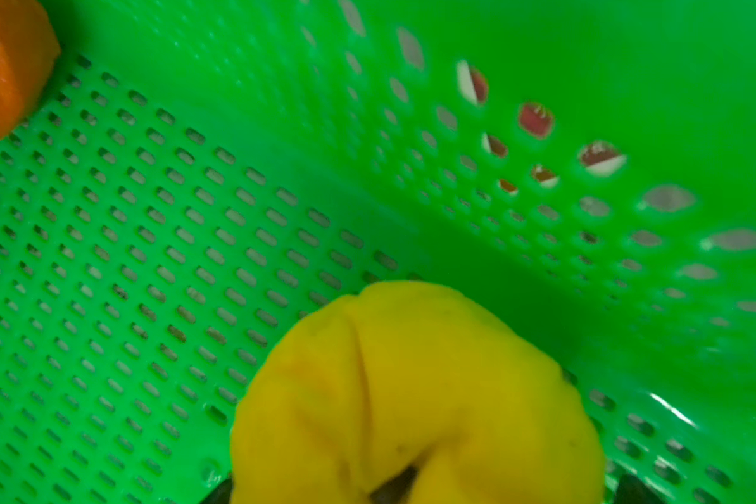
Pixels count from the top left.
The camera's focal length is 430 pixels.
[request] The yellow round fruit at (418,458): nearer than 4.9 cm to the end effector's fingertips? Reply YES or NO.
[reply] YES
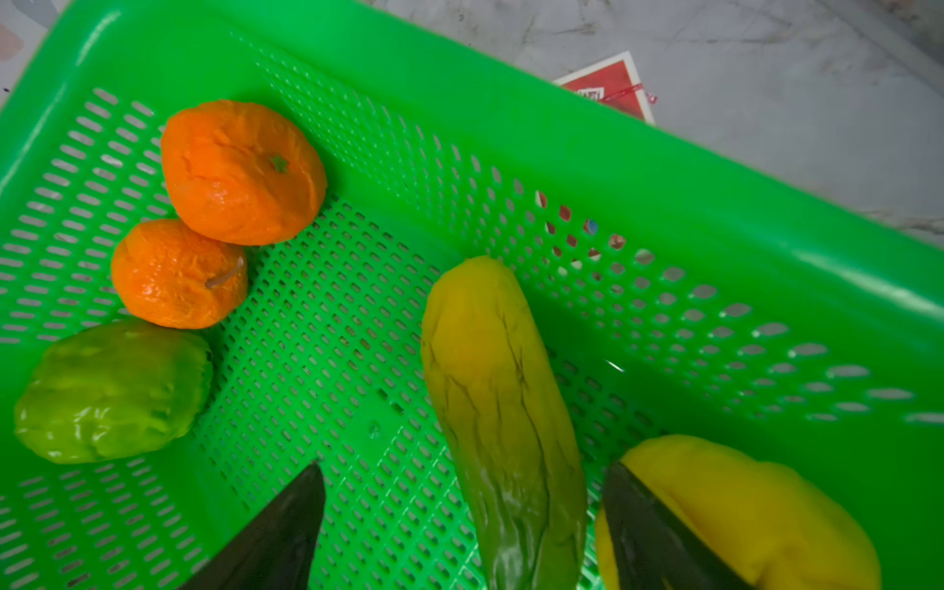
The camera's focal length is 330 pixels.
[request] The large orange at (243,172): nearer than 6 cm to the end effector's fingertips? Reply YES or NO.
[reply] NO
